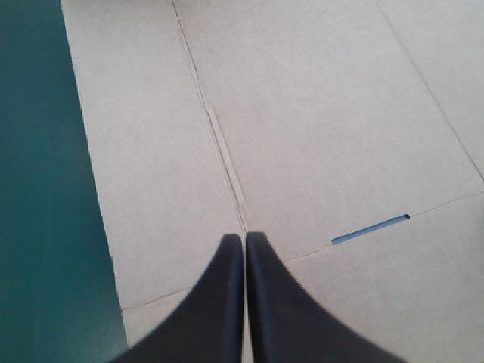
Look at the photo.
To center the box at (302, 113) on the tool axis, the gripper moves 53 millimetres right and 0 millimetres up.
Looking down the gripper's axis, the fingertips are behind the box at (302, 113) by 203 millimetres.
